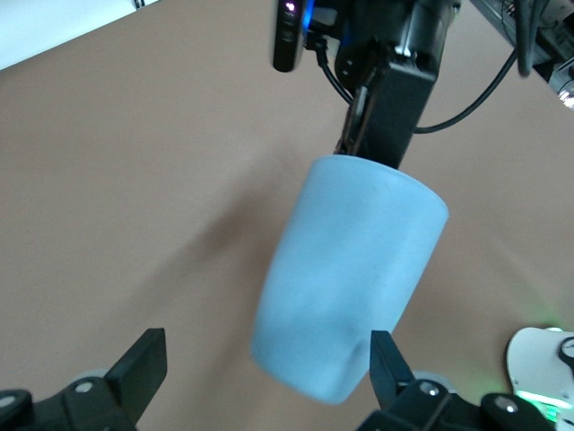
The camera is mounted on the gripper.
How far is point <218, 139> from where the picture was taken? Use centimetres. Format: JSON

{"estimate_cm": 61.2}

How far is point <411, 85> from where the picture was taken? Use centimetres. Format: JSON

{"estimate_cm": 21.0}

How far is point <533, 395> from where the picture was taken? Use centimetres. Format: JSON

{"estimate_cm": 57.5}

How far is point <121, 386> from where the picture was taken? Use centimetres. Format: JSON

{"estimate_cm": 11.4}

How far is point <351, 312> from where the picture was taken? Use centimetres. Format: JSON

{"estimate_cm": 17.2}

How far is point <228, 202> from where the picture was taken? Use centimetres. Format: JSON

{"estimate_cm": 58.2}

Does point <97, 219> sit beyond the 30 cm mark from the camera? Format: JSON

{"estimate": true}

